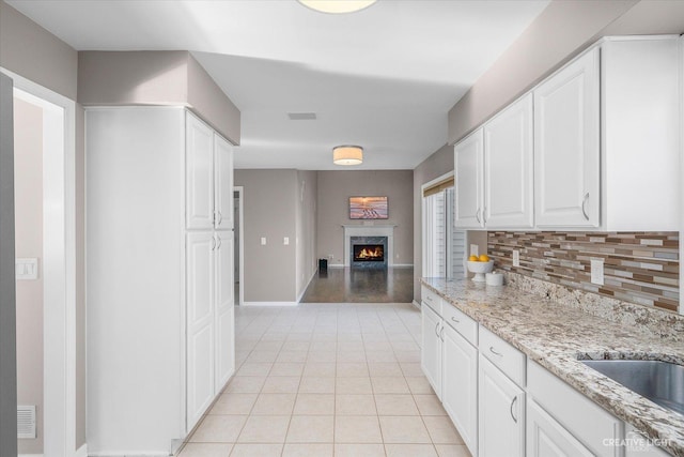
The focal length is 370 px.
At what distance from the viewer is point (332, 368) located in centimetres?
359

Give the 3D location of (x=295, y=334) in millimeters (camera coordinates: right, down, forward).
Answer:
(-594, 1351, 4754)

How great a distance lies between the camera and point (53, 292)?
209 cm

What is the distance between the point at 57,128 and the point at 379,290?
6.53 m

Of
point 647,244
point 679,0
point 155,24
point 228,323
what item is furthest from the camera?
point 228,323

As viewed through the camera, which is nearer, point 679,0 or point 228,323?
point 679,0

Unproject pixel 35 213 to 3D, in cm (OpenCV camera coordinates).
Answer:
(-175, -9, 213)

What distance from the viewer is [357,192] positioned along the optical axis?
11.8 metres

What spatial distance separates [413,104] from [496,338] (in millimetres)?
2234

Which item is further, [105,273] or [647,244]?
[105,273]

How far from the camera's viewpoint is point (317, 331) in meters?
4.89

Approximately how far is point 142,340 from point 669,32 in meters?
2.96

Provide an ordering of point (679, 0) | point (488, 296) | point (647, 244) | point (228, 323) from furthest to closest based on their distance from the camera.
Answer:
point (228, 323)
point (488, 296)
point (647, 244)
point (679, 0)

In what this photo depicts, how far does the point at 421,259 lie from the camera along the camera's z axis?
6.16 meters

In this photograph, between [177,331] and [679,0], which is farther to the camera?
[177,331]

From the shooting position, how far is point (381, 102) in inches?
126

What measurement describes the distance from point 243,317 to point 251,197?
6.65 feet

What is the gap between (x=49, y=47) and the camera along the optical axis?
1998 mm

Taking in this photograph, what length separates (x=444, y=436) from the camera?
245 cm

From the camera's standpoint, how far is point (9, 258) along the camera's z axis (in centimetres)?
98

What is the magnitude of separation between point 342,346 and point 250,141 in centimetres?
269

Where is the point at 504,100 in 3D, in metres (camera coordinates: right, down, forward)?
(0.99, -0.78, 2.25)

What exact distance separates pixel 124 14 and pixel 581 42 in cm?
210
